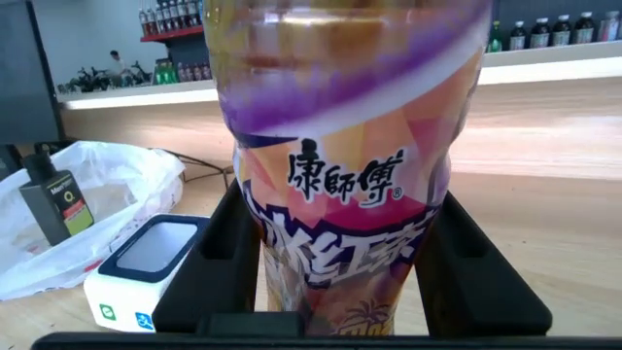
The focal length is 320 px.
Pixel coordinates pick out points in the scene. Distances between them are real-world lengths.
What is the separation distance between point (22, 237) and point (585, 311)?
0.737 m

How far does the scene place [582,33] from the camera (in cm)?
142.2

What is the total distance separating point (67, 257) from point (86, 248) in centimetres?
2.1

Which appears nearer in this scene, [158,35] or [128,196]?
[128,196]

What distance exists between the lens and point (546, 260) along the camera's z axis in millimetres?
339

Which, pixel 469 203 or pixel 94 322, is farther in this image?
pixel 469 203

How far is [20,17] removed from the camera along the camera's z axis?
652 millimetres

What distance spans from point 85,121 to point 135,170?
0.417m

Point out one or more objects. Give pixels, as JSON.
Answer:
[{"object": "bottle", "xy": [351, 166]}]

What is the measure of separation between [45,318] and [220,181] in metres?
0.340

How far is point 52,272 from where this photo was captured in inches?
14.29

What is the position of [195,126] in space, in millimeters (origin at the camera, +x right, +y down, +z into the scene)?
(-232, -101, 647)

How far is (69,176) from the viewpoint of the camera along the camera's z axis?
0.486 meters

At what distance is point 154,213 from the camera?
1.583 ft

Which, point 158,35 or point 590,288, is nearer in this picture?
point 590,288

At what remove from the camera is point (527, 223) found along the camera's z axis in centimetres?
39.5

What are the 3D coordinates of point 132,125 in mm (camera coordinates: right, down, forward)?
(-413, -118, 738)

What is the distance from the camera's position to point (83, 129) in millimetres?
842
